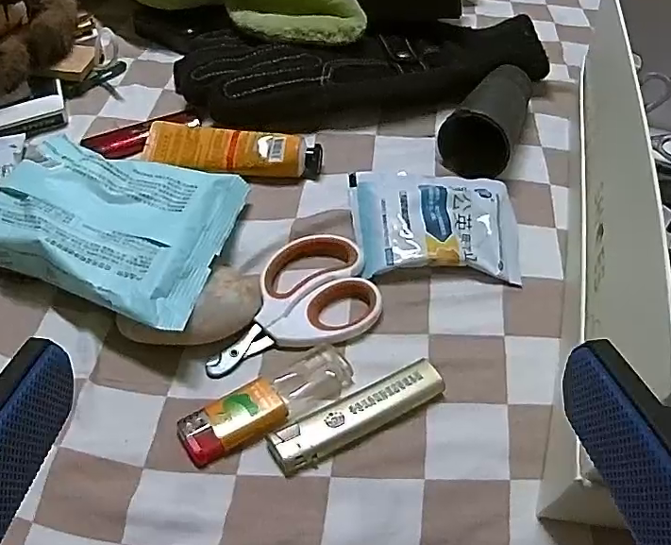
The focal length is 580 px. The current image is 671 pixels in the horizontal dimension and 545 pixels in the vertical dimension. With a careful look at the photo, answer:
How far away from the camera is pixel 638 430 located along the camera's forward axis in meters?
0.08

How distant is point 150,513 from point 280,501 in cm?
5.4

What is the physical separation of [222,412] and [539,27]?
433 millimetres

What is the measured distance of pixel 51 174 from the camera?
28.5 cm

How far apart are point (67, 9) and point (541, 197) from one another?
0.37 meters

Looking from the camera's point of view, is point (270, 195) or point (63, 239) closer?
point (63, 239)

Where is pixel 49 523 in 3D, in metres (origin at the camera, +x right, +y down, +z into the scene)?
(-0.116, 0.109, 0.208)

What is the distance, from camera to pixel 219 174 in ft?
1.03

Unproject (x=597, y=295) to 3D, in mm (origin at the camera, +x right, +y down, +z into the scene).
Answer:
(113, 13, 236)

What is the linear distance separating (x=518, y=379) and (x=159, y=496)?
0.566ft

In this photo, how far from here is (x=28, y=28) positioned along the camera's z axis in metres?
0.35

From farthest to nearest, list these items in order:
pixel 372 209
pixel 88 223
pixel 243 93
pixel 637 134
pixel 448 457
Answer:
pixel 243 93 → pixel 372 209 → pixel 88 223 → pixel 448 457 → pixel 637 134

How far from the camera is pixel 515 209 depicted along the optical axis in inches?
13.52

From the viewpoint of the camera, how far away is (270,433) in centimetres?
24.7

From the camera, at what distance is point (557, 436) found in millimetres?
243

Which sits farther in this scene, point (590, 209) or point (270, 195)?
point (270, 195)

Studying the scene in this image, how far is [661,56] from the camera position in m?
0.35

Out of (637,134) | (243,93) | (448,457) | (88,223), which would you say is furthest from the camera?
(243,93)

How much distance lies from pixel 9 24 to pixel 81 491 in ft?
1.40

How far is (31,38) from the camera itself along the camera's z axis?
1.140 feet

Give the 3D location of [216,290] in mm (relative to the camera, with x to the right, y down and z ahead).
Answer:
(-56, 9, 275)

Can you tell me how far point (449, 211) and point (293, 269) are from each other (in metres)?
0.09

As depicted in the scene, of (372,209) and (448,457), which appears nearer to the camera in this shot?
(448,457)
